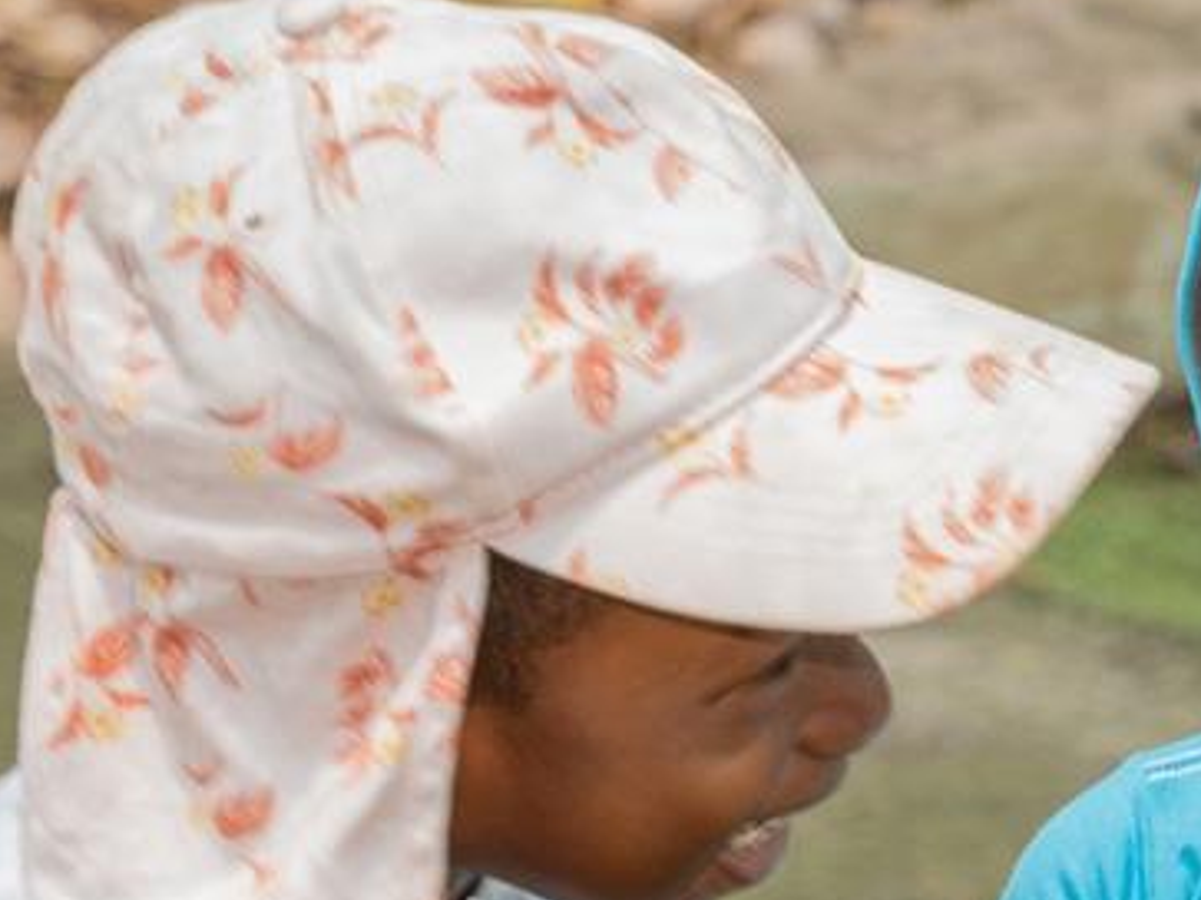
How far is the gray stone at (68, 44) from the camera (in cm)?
687.5
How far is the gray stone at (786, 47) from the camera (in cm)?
730.1
